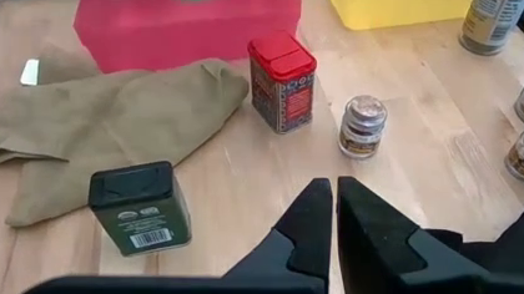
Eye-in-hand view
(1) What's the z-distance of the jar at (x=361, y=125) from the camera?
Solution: 37.3 centimetres
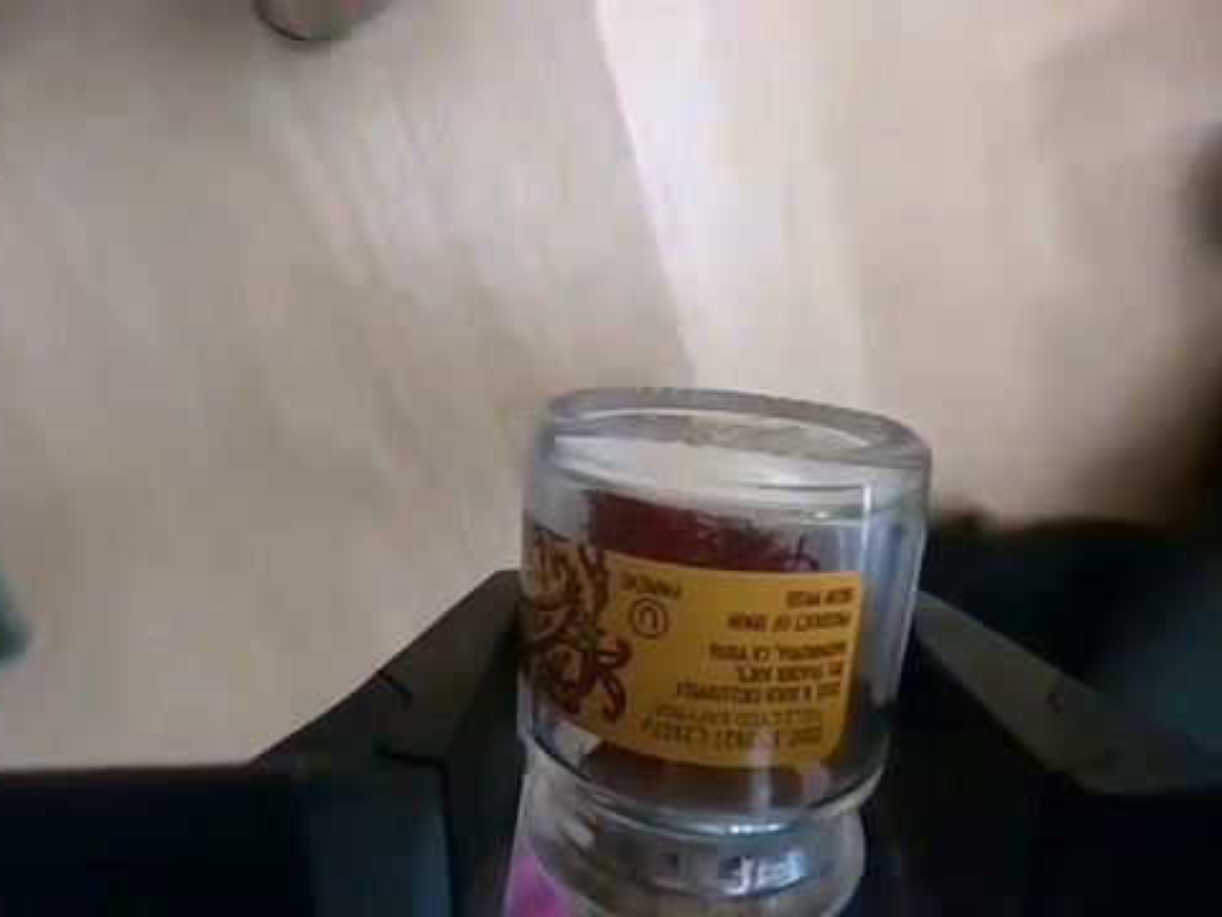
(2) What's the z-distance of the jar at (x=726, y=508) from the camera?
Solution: 6.9 centimetres
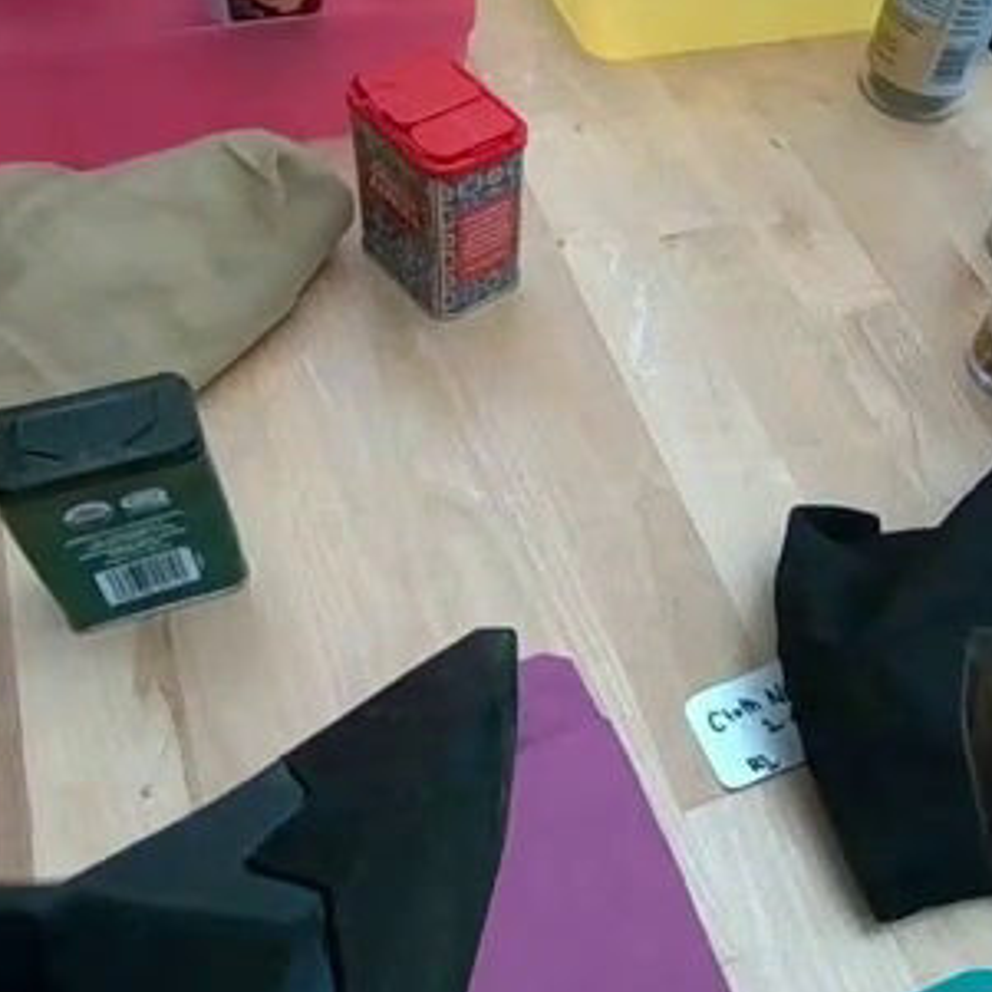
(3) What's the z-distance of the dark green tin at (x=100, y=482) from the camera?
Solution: 29.7 centimetres
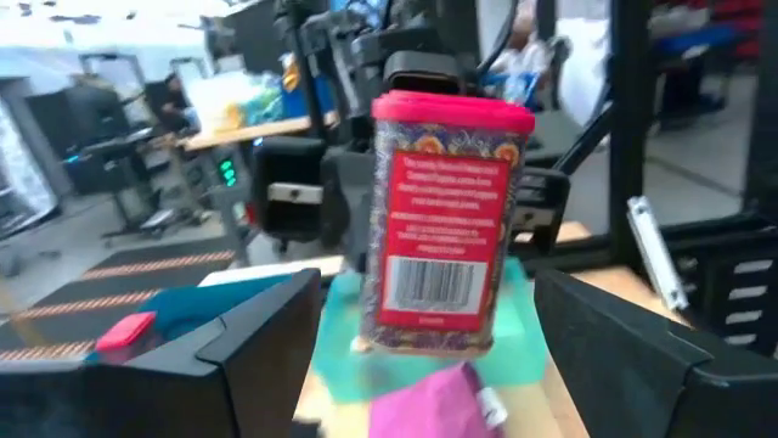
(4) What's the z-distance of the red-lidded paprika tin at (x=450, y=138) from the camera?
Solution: 10.8 centimetres
